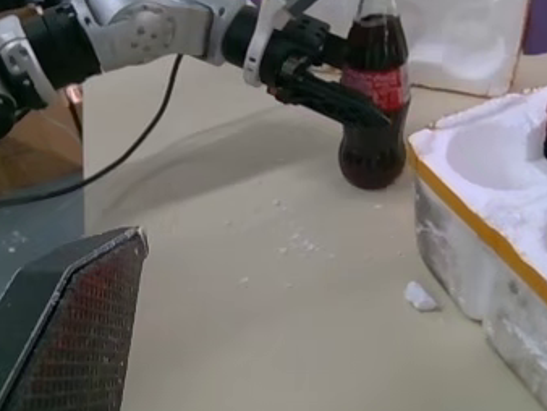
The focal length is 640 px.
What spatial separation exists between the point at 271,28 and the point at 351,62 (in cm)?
6.4

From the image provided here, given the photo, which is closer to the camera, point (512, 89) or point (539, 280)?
point (539, 280)

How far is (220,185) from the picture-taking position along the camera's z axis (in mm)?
550

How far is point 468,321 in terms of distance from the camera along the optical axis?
425mm

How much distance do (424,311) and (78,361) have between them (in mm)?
388

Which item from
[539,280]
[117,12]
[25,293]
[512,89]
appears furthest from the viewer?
[512,89]

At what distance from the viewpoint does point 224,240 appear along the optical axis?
0.501 meters

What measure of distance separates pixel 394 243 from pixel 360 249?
0.027m

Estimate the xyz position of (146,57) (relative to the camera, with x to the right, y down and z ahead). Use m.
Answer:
(-0.095, -0.111, 0.478)

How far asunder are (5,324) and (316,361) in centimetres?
36.3

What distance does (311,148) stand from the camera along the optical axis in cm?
58.4

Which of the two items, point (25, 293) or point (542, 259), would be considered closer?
point (25, 293)

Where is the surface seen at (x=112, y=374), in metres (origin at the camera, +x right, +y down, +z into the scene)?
(-0.021, 0.022, 0.084)

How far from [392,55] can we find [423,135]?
0.083 meters

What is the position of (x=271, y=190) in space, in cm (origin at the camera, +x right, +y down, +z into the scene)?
(-0.2, -1.3, 54.3)

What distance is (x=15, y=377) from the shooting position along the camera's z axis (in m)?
0.061

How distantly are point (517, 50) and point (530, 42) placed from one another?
0.109ft

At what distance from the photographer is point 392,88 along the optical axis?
0.472m

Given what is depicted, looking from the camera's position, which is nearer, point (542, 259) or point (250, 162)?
point (542, 259)

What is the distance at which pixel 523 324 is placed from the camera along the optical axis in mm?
349

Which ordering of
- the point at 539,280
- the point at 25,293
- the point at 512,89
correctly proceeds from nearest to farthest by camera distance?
the point at 25,293 → the point at 539,280 → the point at 512,89

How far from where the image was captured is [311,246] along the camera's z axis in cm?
49.0

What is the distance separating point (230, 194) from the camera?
1.773ft
